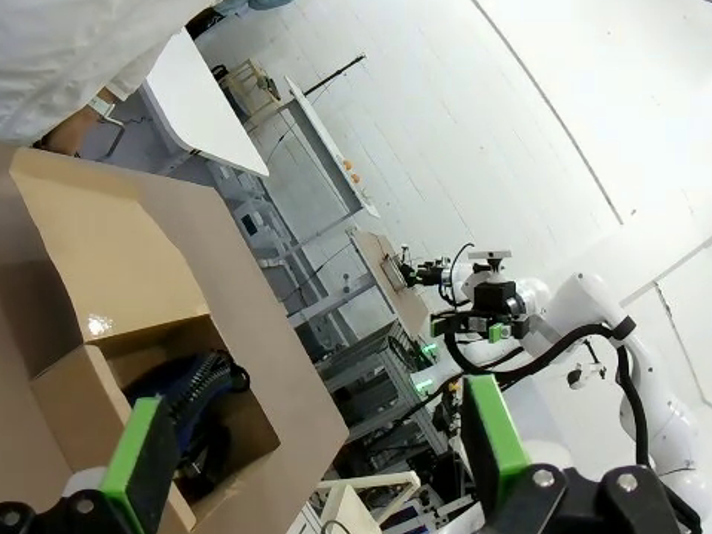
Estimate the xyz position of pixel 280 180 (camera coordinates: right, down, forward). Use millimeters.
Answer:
(-607, -694, 4264)

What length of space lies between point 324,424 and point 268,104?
10.692ft

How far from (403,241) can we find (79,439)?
3.96 metres

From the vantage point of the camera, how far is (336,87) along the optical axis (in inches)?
170.53

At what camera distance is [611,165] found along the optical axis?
154.84 inches

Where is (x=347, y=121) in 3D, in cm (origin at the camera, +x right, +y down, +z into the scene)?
(-6.4, -120.0, 433.2)

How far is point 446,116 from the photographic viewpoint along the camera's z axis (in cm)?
418.5

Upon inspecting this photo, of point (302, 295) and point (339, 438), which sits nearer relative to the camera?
point (339, 438)

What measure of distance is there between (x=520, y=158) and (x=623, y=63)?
1223 millimetres

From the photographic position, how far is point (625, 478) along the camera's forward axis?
96 millimetres

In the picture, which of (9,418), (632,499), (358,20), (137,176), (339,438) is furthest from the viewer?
(358,20)

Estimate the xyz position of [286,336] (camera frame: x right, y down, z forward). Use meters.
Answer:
(-0.136, 0.138, 1.044)

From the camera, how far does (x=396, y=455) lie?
271.2 centimetres

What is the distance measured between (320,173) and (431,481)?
8.154ft

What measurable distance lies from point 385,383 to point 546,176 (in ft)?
7.25

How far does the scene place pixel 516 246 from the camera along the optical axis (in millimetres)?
4156

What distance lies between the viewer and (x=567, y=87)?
3963 mm

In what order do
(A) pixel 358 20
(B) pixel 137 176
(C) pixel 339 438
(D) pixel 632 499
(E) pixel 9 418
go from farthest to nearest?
(A) pixel 358 20 > (C) pixel 339 438 > (B) pixel 137 176 > (E) pixel 9 418 > (D) pixel 632 499

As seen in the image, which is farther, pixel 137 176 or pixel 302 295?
pixel 302 295

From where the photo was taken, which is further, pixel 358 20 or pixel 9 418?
pixel 358 20

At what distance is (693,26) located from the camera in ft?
11.90

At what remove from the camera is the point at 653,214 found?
12.748 ft

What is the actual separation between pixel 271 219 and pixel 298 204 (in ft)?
0.90
